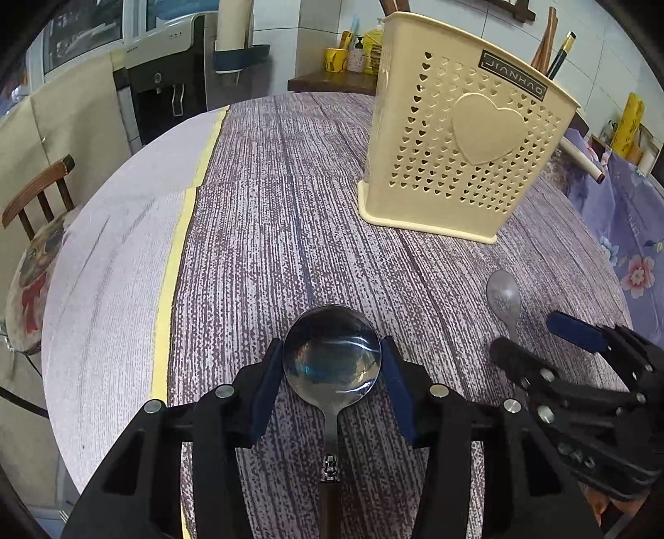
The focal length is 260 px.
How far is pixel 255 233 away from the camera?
17.3cm

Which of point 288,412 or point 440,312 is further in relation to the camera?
point 440,312

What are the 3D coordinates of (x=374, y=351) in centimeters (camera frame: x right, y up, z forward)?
(1.9, -3.4, 11.2)

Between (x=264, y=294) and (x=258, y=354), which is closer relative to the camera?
(x=258, y=354)

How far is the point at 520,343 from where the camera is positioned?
14.0 centimetres

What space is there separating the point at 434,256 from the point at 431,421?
136 mm

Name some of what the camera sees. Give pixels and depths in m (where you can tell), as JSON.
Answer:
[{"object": "dark brown handle", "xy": [330, 509]}, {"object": "desk", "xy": [257, 248], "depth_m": 0.164}]

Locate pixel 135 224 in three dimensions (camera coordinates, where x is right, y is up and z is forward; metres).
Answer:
(-0.170, 0.047, 0.167)

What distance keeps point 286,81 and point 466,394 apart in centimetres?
89.3

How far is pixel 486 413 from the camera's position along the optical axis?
62 mm

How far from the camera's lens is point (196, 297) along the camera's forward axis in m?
0.14

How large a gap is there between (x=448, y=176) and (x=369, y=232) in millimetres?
72

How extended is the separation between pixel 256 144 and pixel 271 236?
161 mm

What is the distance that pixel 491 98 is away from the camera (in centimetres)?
9.9

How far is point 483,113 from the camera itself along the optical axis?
107mm

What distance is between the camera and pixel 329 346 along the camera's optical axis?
111mm

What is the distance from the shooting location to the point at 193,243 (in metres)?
0.16
